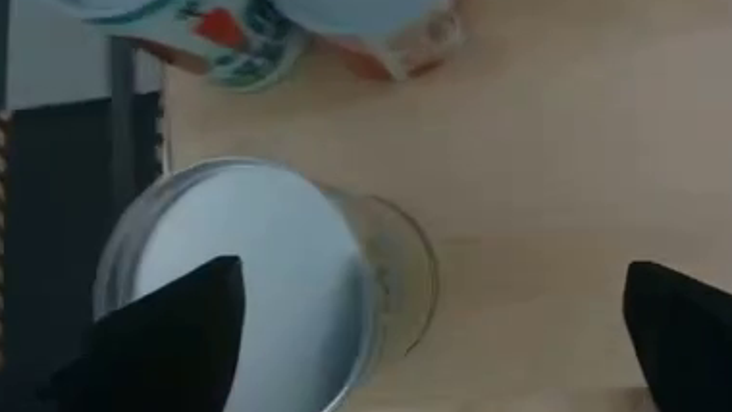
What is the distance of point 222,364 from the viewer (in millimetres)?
94

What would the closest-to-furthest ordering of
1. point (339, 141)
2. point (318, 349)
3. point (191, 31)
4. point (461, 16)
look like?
1. point (318, 349)
2. point (191, 31)
3. point (461, 16)
4. point (339, 141)

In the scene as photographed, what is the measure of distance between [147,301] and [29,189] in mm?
1658

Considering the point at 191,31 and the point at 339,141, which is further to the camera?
the point at 339,141

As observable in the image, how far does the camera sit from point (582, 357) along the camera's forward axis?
21.3 cm

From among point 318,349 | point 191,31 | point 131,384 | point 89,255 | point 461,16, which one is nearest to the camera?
point 131,384

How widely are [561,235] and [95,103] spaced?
150.9cm

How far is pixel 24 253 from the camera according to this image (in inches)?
60.21

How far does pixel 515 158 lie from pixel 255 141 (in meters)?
0.104

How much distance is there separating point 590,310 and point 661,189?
4.8 cm

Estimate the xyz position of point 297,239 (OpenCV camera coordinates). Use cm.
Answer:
(-1.5, 0.7, 14.0)

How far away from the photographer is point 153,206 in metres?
0.152

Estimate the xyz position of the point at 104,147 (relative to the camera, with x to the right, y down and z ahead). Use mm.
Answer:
(-615, -140, 1493)

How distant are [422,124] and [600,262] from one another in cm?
8.1

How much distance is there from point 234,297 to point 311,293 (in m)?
0.042

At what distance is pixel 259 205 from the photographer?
144 mm

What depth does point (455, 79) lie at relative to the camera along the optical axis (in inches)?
9.18

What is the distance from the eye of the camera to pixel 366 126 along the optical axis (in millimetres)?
241

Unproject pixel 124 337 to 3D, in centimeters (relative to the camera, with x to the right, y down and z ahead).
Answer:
(-2.8, 1.5, 7.4)

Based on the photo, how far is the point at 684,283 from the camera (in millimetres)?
93

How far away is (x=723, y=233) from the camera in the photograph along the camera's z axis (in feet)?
0.666

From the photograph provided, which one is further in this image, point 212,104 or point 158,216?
point 212,104

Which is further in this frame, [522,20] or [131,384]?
[522,20]
